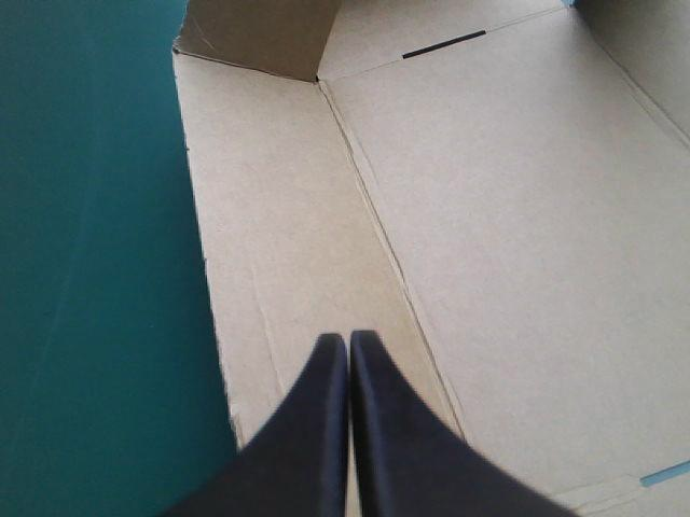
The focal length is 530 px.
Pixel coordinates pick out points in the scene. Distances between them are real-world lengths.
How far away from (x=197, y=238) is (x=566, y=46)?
0.269 meters

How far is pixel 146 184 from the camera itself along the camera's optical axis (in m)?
0.336

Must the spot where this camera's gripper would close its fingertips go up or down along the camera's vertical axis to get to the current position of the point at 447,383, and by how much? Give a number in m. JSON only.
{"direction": "down", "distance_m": 0.038}

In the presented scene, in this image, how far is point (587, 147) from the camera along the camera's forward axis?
0.309 metres

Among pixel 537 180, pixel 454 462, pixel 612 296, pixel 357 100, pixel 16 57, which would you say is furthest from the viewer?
pixel 16 57

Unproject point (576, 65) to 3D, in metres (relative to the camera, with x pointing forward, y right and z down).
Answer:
(0.346, 0.152, -0.108)

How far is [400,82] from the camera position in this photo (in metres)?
0.359

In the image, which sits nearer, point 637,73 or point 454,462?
point 454,462

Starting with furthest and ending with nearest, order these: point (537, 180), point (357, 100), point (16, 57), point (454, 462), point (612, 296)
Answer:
point (16, 57) → point (357, 100) → point (537, 180) → point (612, 296) → point (454, 462)

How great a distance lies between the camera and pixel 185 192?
0.329m

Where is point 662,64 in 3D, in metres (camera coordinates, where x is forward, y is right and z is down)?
(0.335, 0.200, -0.105)

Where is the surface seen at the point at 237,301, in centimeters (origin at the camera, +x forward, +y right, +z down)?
(22.2, -4.3, 2.9)

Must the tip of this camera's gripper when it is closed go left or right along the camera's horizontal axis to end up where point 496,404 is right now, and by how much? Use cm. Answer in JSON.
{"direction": "right", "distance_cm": 6.7}

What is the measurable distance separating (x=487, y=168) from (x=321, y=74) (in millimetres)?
139

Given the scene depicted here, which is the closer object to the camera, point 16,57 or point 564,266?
point 564,266

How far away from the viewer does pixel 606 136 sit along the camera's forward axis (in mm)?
311

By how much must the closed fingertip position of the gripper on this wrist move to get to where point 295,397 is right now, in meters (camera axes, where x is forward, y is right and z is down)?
(-0.032, -0.009, -0.004)

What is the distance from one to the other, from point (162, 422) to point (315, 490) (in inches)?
8.38

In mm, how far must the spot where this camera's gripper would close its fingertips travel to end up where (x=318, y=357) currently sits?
20

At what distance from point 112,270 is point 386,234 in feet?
0.510

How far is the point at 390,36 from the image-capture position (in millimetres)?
388

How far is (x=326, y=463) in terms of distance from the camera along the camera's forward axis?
0.069 meters

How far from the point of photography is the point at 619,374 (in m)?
0.237

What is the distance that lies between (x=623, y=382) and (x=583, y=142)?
0.141 metres

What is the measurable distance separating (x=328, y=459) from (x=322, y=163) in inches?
10.04

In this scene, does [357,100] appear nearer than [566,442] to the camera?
No

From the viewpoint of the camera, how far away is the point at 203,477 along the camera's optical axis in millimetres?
235
